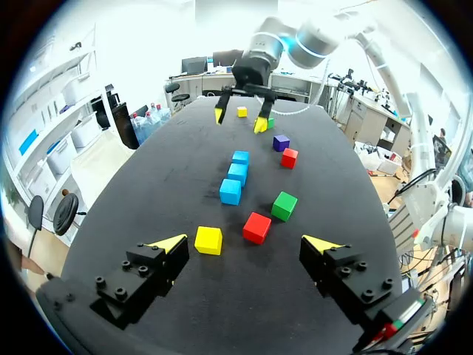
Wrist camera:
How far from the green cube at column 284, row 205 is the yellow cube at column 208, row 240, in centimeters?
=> about 12.2 centimeters
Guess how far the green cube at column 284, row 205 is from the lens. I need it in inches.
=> about 9.0 inches
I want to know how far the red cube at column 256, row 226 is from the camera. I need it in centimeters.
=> about 20.5 centimeters
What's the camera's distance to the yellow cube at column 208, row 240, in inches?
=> about 7.4 inches
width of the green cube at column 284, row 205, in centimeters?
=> about 3.3 centimeters
